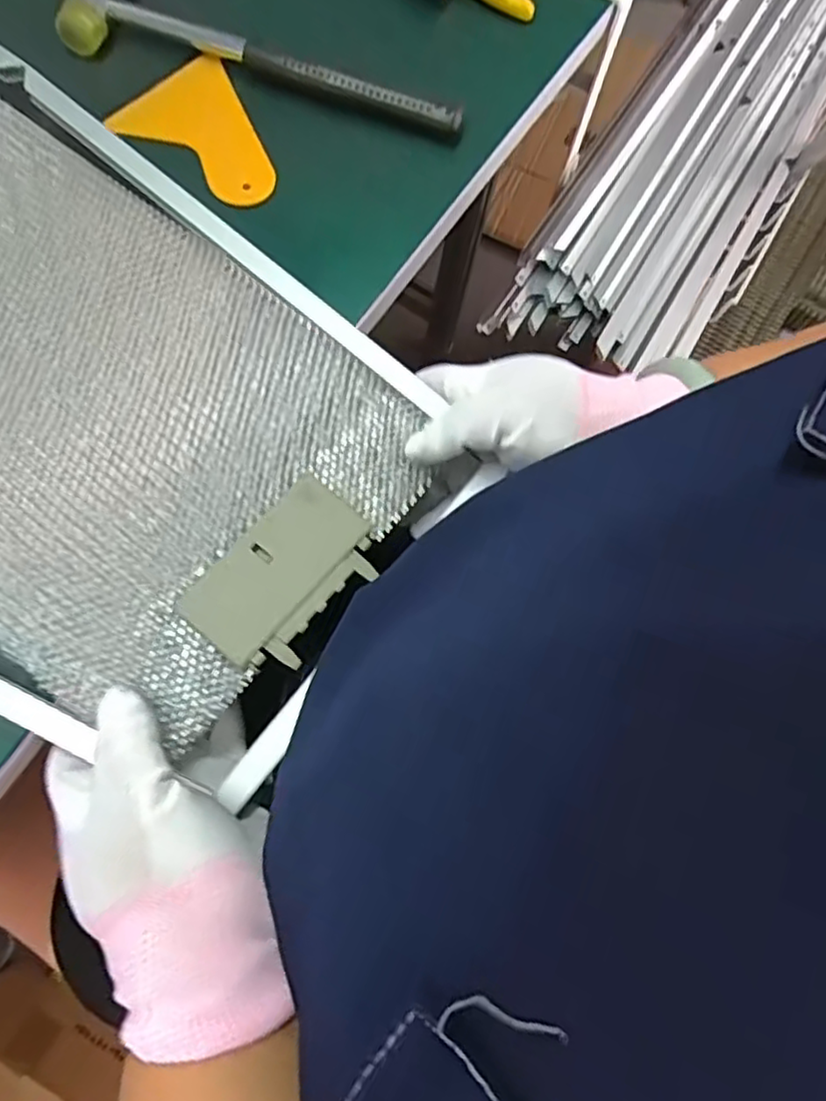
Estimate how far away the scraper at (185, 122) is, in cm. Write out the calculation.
Endpoints: (165, 77), (254, 208)
Real span ≈ 9.4 cm
Apparent span = √((254 - 165)² + (208 - 77)²) = 158 px
Focal length ≈ 670 px
Distance from the camera = focal length × real span / apparent span = 670 × 9.4 / 158 = 39.9 cm
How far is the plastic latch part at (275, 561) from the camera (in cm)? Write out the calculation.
Endpoints: (349, 505), (210, 644)
Real span ≈ 8.8 cm
Apparent span = √((349 - 210)² + (644 - 505)²) = 197 px
Distance from the camera = focal length × real span / apparent span = 670 × 8.8 / 197 = 29.9 cm
